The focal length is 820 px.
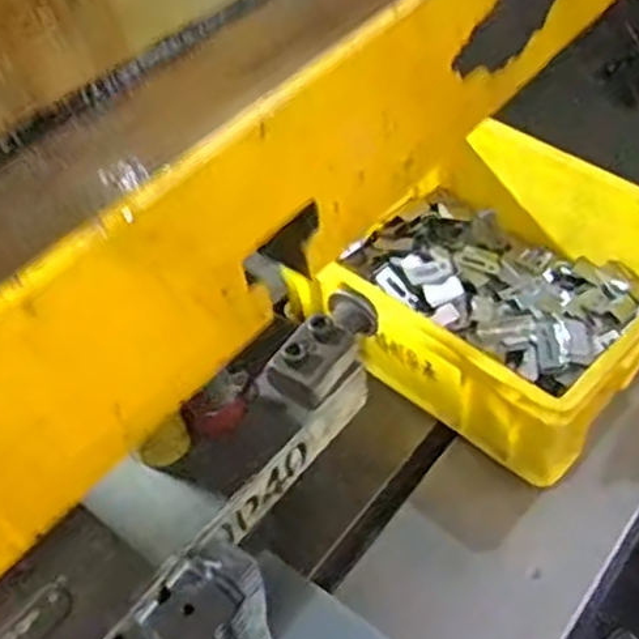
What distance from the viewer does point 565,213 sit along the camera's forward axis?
829 millimetres

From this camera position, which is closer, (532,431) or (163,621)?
(163,621)

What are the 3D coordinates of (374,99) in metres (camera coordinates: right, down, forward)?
(0.021, -0.084, 0.313)

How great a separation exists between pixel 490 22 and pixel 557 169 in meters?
0.463

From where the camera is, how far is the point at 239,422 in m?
0.617

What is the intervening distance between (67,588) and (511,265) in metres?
0.518

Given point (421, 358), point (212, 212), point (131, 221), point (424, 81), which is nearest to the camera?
point (131, 221)

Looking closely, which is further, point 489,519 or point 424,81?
point 489,519

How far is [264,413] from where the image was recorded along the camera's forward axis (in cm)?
62.0

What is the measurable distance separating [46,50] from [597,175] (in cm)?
62.0

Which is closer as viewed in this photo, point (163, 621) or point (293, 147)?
point (293, 147)

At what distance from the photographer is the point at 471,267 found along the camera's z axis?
84.4cm

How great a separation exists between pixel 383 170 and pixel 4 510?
0.187 meters

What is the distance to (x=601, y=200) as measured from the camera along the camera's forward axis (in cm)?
78.2

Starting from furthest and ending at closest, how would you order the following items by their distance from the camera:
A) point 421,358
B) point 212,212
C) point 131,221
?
point 421,358, point 212,212, point 131,221

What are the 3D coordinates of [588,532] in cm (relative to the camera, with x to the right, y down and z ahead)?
(23.1, 18.3, 68.5)

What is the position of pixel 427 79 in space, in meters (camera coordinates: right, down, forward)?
(0.045, -0.100, 0.339)

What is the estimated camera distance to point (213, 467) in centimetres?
61.1

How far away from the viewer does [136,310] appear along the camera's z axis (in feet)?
0.863

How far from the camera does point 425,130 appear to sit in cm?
35.3

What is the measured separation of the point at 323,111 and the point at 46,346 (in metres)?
0.124

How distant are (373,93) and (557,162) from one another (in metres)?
0.527

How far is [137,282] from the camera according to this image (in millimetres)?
258
